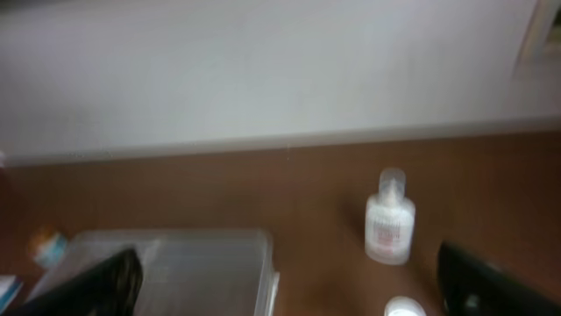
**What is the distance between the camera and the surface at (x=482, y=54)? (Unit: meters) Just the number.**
0.537

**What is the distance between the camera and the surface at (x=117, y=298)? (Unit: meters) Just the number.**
0.081

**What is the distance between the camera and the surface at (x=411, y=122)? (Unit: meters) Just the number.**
0.644

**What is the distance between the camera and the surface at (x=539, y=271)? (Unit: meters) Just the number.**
0.368

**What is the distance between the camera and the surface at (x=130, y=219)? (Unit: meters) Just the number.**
0.592

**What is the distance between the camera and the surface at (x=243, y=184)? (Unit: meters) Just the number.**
0.611

